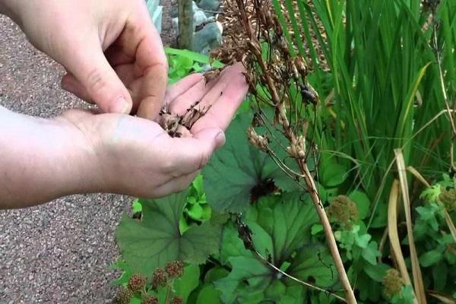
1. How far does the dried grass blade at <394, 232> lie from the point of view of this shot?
Roughly 1.66 metres from the viewpoint.
